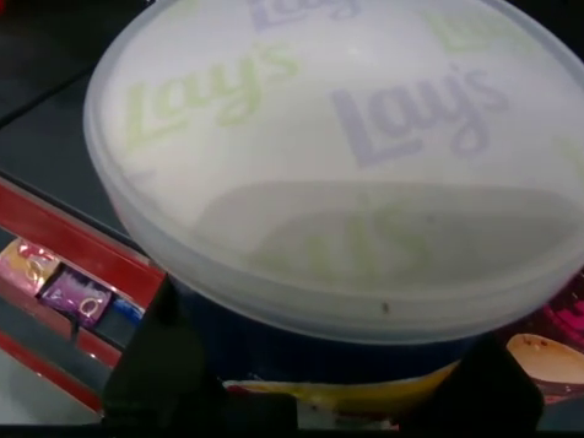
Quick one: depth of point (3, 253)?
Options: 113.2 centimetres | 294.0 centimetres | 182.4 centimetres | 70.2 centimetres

70.2 centimetres

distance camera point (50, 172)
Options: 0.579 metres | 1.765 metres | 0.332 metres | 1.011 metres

0.332 metres

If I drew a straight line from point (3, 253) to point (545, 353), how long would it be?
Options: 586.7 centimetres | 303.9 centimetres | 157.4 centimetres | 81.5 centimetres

81.5 centimetres

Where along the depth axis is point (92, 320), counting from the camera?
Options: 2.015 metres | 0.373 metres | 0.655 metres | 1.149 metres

0.655 metres

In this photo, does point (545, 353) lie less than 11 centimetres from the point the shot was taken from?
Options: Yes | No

No

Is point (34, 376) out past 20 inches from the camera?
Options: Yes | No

Yes

